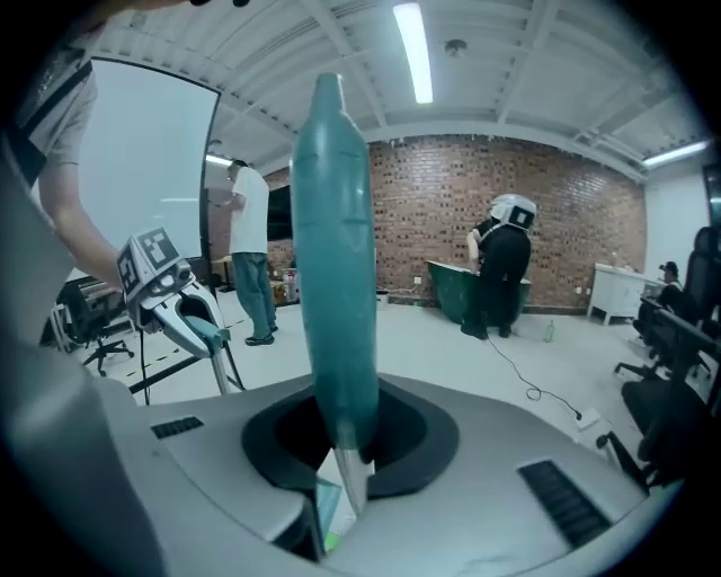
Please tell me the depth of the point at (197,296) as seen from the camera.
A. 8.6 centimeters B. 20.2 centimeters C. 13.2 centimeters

B.

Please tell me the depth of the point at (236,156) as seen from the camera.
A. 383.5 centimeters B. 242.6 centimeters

B.

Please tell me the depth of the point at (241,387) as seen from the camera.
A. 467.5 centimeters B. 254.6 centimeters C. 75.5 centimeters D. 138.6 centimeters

C.

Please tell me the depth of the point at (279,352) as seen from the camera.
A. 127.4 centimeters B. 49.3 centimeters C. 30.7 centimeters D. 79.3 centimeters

A.

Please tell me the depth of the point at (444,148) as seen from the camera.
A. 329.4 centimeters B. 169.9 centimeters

B.

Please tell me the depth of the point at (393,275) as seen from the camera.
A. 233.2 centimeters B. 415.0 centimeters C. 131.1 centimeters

A.

